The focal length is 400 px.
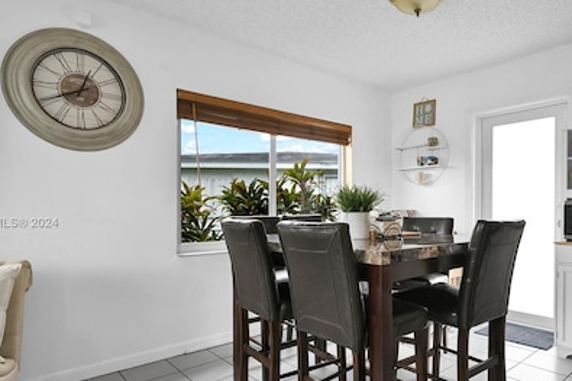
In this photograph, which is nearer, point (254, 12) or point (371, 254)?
point (371, 254)

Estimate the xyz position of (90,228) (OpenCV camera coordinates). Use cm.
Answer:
(-128, 26, 285)

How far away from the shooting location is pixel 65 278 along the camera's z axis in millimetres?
2736

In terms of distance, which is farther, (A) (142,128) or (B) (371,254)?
(A) (142,128)

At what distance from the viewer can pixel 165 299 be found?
3.12m

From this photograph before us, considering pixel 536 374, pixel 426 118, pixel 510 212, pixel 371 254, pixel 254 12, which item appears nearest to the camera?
pixel 371 254

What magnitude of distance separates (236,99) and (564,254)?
115 inches

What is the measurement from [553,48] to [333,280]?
321cm

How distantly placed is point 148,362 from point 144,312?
37 centimetres

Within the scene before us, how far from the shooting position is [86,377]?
2.75 meters

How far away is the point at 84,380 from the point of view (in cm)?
274

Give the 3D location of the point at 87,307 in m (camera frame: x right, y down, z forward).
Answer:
(-1.29, 0.79, 2.79)

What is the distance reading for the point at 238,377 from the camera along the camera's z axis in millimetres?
2444

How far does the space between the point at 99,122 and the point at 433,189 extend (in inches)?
127

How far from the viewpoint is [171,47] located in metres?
3.28

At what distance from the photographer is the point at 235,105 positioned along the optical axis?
141 inches

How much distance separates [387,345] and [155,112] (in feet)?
7.97

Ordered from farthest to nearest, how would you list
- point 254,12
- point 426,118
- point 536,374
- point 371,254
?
point 426,118
point 254,12
point 536,374
point 371,254

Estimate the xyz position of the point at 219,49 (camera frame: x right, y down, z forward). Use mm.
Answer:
(-520, -1141, 3520)

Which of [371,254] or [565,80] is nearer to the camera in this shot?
[371,254]

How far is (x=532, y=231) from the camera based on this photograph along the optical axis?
351 centimetres

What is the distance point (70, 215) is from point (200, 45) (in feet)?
5.31

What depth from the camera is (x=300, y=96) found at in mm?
4031
